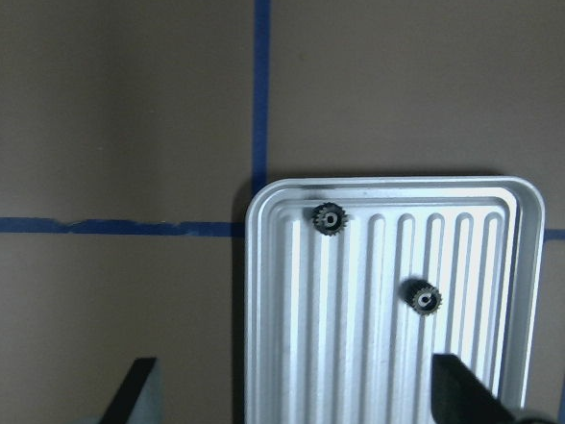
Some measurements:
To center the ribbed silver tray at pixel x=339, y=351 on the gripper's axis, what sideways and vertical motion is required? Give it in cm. Right by 4.3 cm, down by 6.0 cm
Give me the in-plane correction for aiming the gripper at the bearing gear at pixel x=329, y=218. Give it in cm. Right by 3.2 cm, up by 3.6 cm
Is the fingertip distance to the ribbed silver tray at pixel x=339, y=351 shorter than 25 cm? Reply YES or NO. YES
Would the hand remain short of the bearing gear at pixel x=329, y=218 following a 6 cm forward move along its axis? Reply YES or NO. YES
